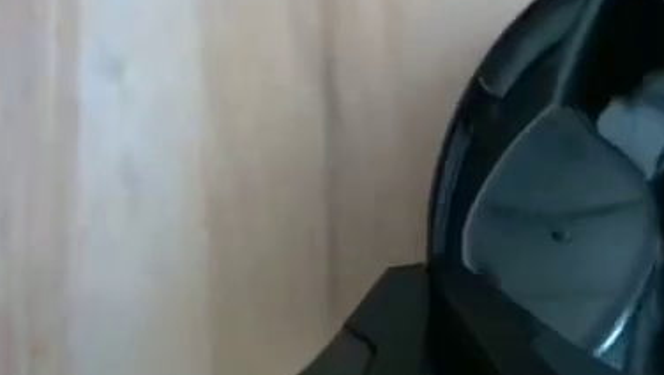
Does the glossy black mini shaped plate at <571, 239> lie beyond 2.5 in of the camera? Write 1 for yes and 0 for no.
1
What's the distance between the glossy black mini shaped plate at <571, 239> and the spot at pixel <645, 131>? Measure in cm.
3 cm
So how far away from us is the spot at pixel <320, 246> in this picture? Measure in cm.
12 cm
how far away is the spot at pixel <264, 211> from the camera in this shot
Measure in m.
0.12 m
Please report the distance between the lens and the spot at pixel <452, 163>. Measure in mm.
106 mm
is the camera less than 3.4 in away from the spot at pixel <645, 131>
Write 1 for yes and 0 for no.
0
